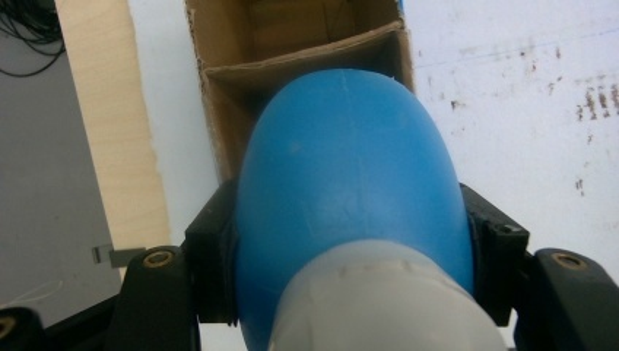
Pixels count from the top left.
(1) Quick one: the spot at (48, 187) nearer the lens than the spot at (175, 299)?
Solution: No.
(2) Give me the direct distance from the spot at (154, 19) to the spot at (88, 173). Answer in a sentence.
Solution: They're about 0.957 m apart.
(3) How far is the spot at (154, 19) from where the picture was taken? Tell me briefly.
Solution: Close to 0.325 m.
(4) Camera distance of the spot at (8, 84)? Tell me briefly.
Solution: Approximately 1.056 m.
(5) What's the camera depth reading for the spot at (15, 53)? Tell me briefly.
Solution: About 1.043 m from the camera.
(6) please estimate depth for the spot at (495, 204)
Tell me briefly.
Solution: Approximately 0.311 m.
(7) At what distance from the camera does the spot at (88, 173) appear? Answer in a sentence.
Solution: Its depth is about 1.064 m.
